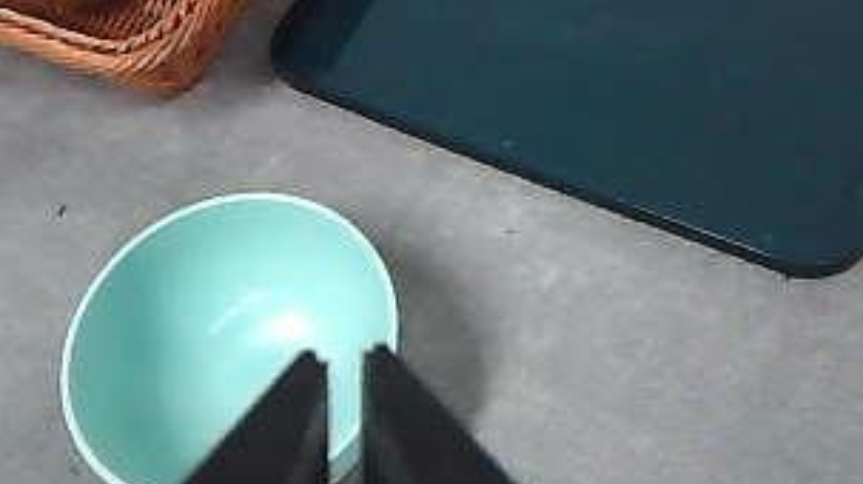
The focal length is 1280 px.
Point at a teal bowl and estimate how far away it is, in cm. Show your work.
Pixel: (249, 280)
Opposite edges: (63, 368), (396, 321)
Size in pixels = √((396 - 63)² + (368 - 321)²) = 336 px
Physical size ≈ 11.5 cm
Distance = focal length · physical size / size in pixels = 1280 · 11.5 / 336 = 43.8 cm
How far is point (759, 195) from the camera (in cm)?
48.9
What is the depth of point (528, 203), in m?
0.51
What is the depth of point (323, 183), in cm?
54.1
